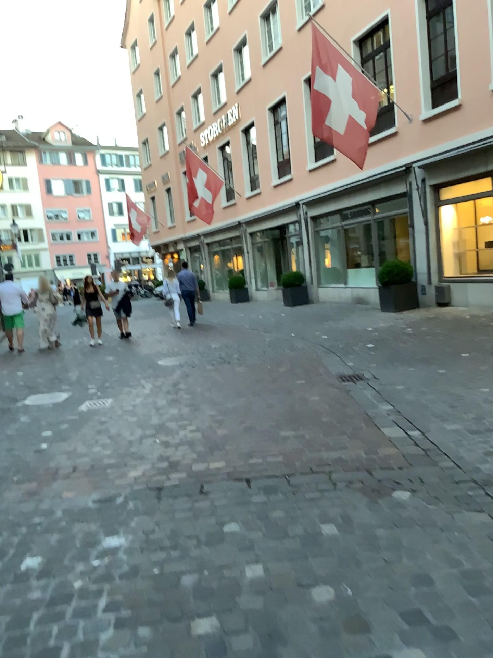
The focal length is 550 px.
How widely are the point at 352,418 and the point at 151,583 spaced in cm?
249

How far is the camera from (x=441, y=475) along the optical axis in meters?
3.18

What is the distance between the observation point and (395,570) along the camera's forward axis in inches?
87.4

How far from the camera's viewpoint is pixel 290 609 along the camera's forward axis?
2014mm

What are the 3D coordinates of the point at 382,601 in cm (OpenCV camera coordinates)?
(51, 103, 202)

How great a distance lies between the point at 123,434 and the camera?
4625mm

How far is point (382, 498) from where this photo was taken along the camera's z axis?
9.57 ft

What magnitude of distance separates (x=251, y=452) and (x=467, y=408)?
1.82 meters

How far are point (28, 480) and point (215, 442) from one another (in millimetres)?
1334

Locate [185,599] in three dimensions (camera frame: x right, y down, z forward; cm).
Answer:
(-24, 108, 214)

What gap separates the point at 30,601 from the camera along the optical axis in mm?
2238

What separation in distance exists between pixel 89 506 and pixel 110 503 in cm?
12

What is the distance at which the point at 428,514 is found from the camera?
8.89ft

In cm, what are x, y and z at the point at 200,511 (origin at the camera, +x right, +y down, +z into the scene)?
(-24, 102, 294)

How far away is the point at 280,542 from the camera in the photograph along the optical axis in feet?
8.27

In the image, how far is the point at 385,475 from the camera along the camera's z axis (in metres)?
3.23
